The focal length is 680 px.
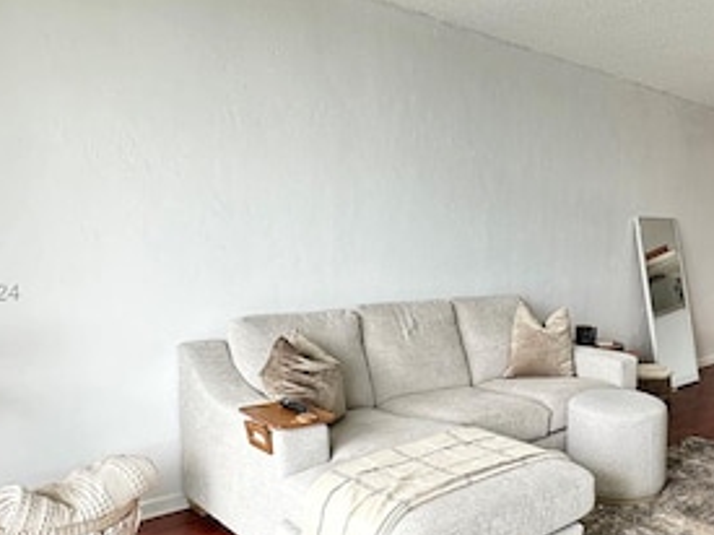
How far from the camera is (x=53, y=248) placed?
10.2 ft

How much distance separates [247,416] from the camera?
8.84 ft

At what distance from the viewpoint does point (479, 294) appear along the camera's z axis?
436cm

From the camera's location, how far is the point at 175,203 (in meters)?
3.33

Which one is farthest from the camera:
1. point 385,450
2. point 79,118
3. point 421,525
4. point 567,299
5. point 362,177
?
point 567,299

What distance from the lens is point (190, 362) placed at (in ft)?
10.5

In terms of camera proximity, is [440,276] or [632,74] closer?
[440,276]

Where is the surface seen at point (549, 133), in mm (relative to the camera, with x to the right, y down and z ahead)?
(1392, -962, 4708)

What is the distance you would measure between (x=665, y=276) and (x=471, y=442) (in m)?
3.73

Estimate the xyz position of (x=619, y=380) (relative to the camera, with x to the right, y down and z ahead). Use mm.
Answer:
(1511, 653, 3644)

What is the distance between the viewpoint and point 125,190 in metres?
3.22

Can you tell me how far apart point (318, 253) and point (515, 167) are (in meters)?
1.63

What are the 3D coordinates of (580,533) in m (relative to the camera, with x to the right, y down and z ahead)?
(0.80, 0.96, 2.29)

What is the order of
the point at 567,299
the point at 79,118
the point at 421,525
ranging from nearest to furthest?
1. the point at 421,525
2. the point at 79,118
3. the point at 567,299

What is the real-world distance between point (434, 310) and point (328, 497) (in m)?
1.79

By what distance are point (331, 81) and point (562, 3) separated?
1321 mm

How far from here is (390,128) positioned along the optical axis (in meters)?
3.94

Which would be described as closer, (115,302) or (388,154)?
(115,302)

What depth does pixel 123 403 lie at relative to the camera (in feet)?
10.6

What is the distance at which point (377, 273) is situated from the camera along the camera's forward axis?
3.92 meters

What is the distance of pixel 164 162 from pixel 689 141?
4.60m

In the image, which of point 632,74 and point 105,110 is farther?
point 632,74

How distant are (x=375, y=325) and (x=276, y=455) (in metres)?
1.19
